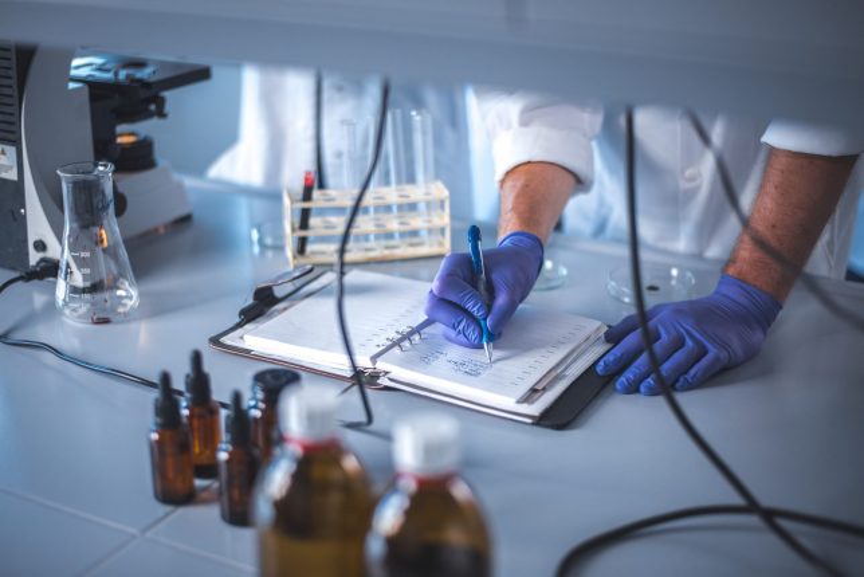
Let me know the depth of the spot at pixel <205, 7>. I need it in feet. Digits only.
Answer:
4
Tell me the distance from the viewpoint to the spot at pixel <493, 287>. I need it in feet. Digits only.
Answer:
5
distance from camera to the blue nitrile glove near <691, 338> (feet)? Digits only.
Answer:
5
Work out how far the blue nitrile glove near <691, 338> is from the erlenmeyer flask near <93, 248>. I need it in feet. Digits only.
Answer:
2
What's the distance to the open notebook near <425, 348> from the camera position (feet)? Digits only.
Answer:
5
